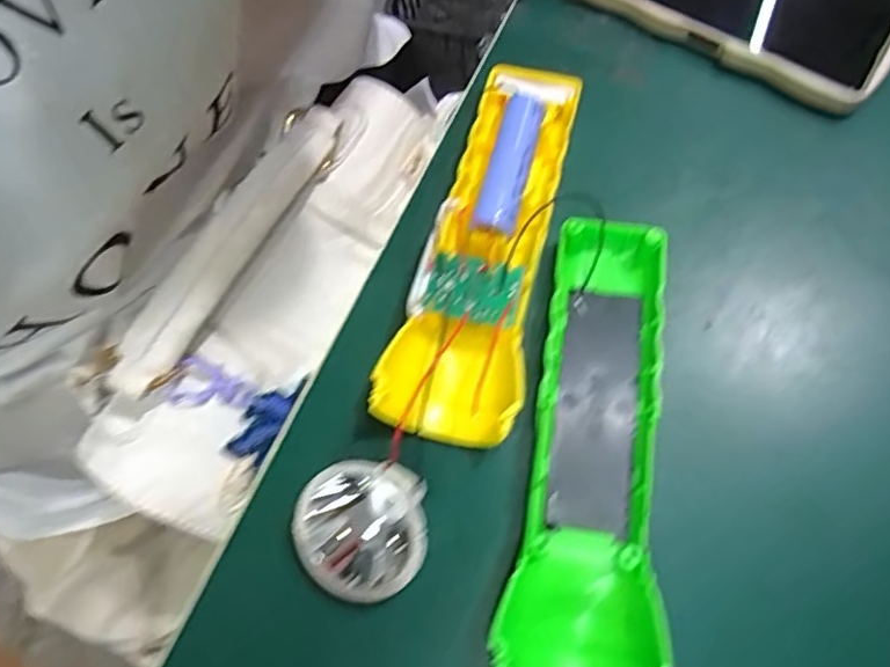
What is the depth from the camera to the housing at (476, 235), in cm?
26.9
